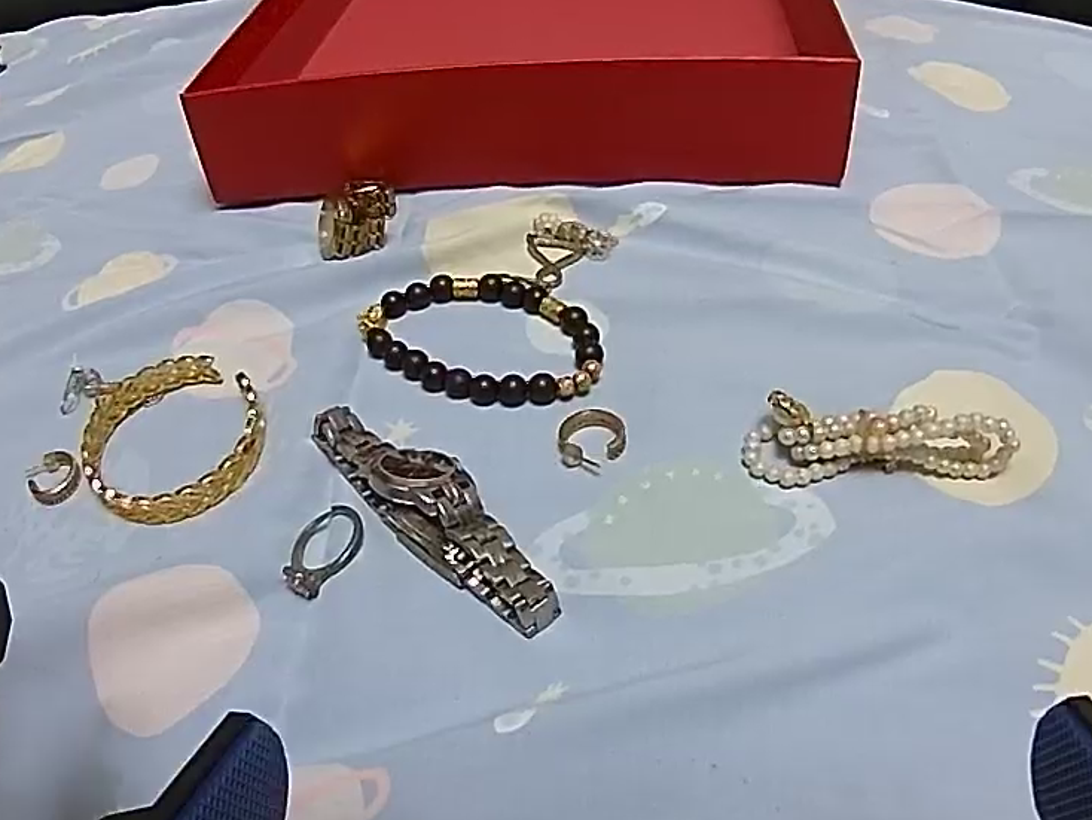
- Tell me the width of the long watch in the real world. Use a full sentence.
- A grasp on the long watch requires a jaw opening of about 0.9 inches.
- How much distance separates the camera from the red box? Use a full sentence.
- Relative to the camera, the red box sits at a depth of 15.9 inches.
